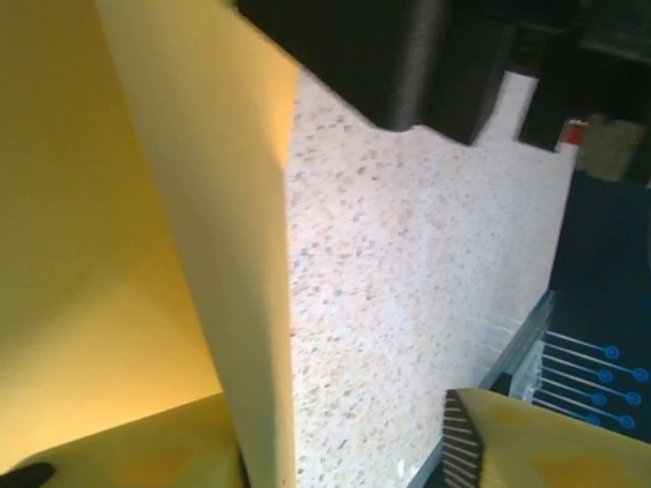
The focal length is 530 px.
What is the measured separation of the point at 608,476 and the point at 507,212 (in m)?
0.352

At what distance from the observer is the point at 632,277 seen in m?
0.636

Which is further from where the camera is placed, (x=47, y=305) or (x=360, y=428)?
(x=360, y=428)

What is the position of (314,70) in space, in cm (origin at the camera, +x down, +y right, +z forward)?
(-2.8, -0.2, 8.5)

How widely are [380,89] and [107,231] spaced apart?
0.069 m

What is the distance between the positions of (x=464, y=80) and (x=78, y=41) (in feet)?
0.237

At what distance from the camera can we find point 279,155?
6.03 inches

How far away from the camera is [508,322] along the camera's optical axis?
1.651 ft

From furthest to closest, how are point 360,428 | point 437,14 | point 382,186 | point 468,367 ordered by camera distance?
1. point 468,367
2. point 360,428
3. point 382,186
4. point 437,14

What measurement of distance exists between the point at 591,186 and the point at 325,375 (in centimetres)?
55.2

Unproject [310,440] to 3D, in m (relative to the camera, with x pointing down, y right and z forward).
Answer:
(0.080, -0.006, 0.219)

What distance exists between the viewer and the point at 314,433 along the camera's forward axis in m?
0.221

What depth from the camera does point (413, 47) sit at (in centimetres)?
7.5

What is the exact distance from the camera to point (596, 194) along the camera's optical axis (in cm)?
63.6

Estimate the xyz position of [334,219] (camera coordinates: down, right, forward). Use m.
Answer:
(-0.009, 0.004, 0.191)

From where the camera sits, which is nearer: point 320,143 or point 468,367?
point 320,143

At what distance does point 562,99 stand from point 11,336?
0.113 meters

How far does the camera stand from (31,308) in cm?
10.6

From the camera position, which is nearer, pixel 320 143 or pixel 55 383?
pixel 55 383

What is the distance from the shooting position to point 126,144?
0.114 meters

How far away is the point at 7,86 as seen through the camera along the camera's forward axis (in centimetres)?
9.2

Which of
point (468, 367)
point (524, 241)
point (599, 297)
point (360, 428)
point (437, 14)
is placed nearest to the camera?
point (437, 14)
